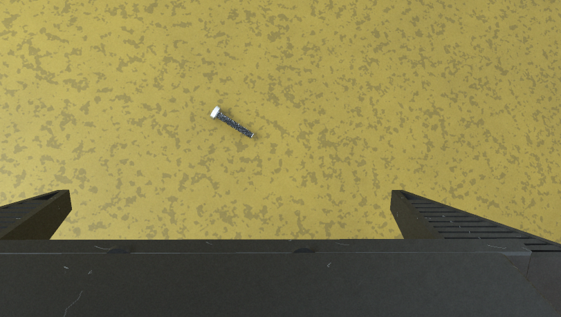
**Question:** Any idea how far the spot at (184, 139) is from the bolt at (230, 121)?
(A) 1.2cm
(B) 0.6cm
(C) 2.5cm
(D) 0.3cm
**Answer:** C

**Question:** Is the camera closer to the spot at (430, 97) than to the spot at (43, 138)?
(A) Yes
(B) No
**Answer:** B

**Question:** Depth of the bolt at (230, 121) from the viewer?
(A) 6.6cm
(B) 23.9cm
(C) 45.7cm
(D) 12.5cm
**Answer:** B

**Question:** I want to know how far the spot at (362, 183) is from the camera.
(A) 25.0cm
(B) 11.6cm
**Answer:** A

